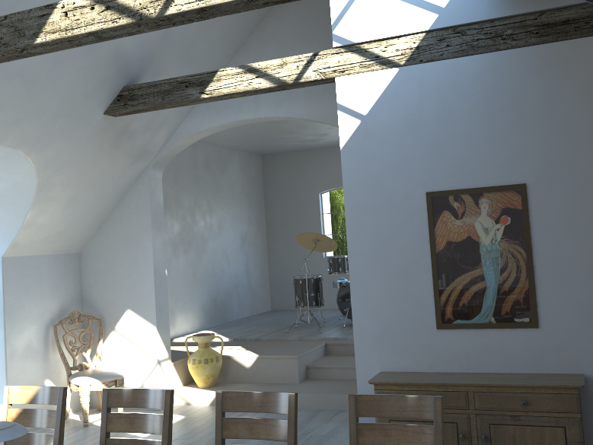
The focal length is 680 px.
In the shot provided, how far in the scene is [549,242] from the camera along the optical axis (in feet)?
15.9

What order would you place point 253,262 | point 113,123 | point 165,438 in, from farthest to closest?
point 253,262 → point 113,123 → point 165,438

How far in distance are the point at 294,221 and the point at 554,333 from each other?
8026 millimetres

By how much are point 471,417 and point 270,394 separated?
1845 mm

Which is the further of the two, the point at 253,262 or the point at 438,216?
the point at 253,262

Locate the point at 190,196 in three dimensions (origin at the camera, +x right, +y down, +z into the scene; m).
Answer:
(-1.63, -0.40, 10.42)

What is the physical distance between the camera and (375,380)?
5.01m

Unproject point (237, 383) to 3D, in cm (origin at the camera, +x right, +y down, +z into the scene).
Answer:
(-69, 188, 799)

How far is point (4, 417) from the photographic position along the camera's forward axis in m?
4.19

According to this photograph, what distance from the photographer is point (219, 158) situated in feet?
37.2

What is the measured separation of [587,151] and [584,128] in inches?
6.7

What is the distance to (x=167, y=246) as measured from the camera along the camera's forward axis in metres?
9.76

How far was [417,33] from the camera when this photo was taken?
5.26m

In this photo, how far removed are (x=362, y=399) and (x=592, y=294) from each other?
2261mm

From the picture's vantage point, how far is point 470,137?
16.6ft

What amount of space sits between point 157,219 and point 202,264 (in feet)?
9.56

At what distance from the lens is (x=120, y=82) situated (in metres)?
6.23

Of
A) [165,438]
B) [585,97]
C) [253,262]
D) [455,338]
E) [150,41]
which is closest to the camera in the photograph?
[165,438]

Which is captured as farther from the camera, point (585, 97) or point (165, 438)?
point (585, 97)

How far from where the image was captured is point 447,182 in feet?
16.8

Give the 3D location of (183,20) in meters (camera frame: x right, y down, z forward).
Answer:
(-0.66, -1.17, 3.88)

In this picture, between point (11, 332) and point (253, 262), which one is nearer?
point (11, 332)

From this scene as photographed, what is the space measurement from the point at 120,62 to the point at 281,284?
728cm
